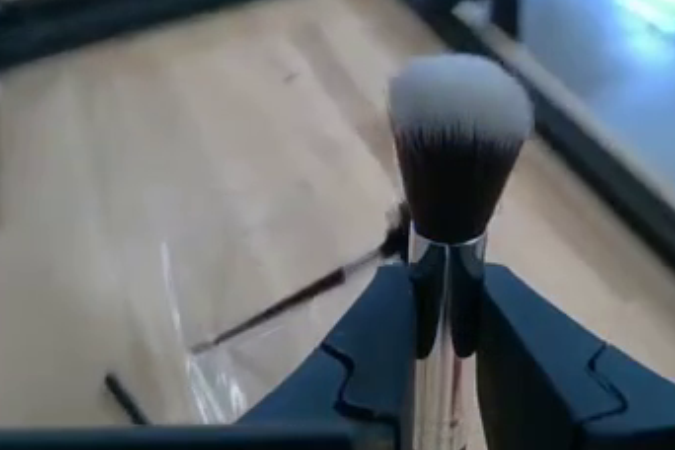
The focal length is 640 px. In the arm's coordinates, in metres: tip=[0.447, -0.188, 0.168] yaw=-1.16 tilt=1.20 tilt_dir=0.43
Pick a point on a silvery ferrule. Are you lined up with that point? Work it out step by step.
Silvery ferrule: at (435, 289)
Where the gripper would land if it went straight down: (450, 290)
Offset right in the picture ≈ -0.003 m
Offset up in the picture ≈ -0.009 m
Picture right, in the arm's axes = (cos(yaw), sin(yaw)) = (cos(-1.16), sin(-1.16)) = (0.399, -0.917)
Picture up, in the arm's axes = (-sin(yaw), cos(yaw)) = (0.917, 0.399)
Move = offset right × picture right + offset up × picture up = -0.003 × (0.399, -0.917) + (-0.009) × (0.917, 0.399) = (-0.009, -0.001) m
Target = tip + move = (0.447, -0.188) + (-0.009, -0.001) = (0.438, -0.189) m
Length of the move = √((-0.009)² + (-0.001)²) = 0.009 m
Lined up (within 0.02 m)? 0.009 < 0.02, so yes
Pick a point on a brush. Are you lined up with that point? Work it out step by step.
Brush: at (300, 299)
Where the gripper would land if it went straight down: (450, 290)
Offset right in the picture ≈ -0.065 m
Offset up in the picture ≈ 0.131 m
Picture right, in the arm's axes = (cos(yaw), sin(yaw)) = (cos(-1.16), sin(-1.16)) = (0.399, -0.917)
Picture up, in the arm's axes = (-sin(yaw), cos(yaw)) = (0.917, 0.399)
Move = offset right × picture right + offset up × picture up = -0.065 × (0.399, -0.917) + 0.131 × (0.917, 0.399) = (0.094, 0.112) m
Target = tip + move = (0.447, -0.188) + (0.094, 0.112) = (0.541, -0.076) m
Length of the move = √(0.094² + 0.112²) = 0.146 m
Lined up (within 0.02 m)? 0.146 ≥ 0.02, so no
